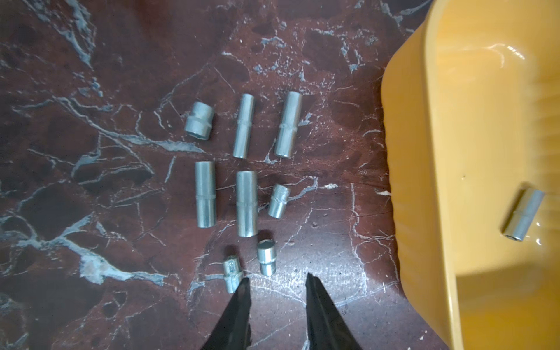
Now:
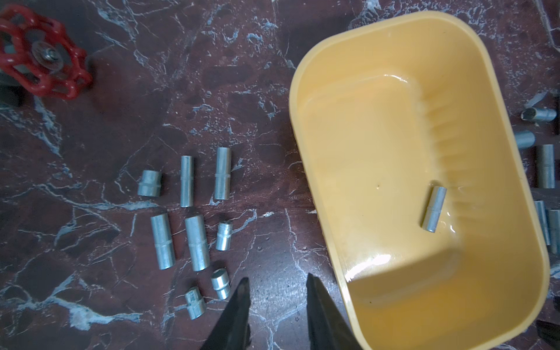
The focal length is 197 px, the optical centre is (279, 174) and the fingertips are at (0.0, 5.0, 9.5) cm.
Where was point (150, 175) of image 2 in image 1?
[203, 109]
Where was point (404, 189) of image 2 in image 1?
[491, 185]
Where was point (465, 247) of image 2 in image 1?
[549, 264]
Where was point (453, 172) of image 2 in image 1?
[555, 175]
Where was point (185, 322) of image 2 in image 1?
[216, 295]
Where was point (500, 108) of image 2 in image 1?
out of view
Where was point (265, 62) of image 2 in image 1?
[357, 0]
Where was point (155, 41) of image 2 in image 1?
out of view
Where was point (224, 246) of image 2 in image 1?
[279, 214]
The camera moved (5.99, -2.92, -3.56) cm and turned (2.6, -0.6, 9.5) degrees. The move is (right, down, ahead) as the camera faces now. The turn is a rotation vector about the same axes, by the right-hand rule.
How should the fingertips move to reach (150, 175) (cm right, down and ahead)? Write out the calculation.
Match in image 1: (203, 109)
Lens distortion: small
Without the rotation = (203, 109) rotated by (-2.6, 0.6, -9.5) degrees = (197, 132)
Disparity in x = 197 - 150 = 47 px
Pixels from centre = 197 - 279 = -82 px
Depth = (focal length × move right - pixels from centre × move ahead) / disparity = (197 × 5.99 - (-82) × (-3.56)) / 47 = (1180.03 - 291.92) / 47 = 888.11 / 47 = 18.9 cm
Right of the camera = (x - centre x) × depth / focal length = (150 - 279) × 18.9 / 197 = -12.4 cm
Down from the camera = (y - centre y) × depth / focal length = (175 - 174) × 18.9 / 197 = 0.1 cm
Offset = (right, down, depth) - fingertips = (-12.4, 0.1, 18.9) - (0.0, 5.0, 9.5) = (-12.4, -4.9, 9.4) cm
Is that point where the fingertips would close? no
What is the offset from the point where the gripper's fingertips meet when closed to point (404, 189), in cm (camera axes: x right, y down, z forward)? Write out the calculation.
Match in image 1: (491, 185)
Lens distortion: small
Without the rotation = (491, 185) rotated by (-2.6, 0.6, -9.5) degrees = (495, 158)
Disparity in x = 495 - 404 = 91 px
Pixels from centre = 495 - 279 = 216 px
Depth = (focal length × move right - pixels from centre × move ahead) / disparity = (197 × 5.99 - 216 × (-3.56)) / 91 = (1180.03 - (-768.96)) / 91 = 1948.99 / 91 = 21.4 cm
Right of the camera = (x - centre x) × depth / focal length = (404 - 279) × 21.4 / 197 = 13.6 cm
Down from the camera = (y - centre y) × depth / focal length = (189 - 174) × 21.4 / 197 = 1.6 cm
Offset = (right, down, depth) - fingertips = (13.6, 1.6, 21.4) - (0.0, 5.0, 9.5) = (13.6, -3.4, 11.9) cm
Is that point where the fingertips would close? no
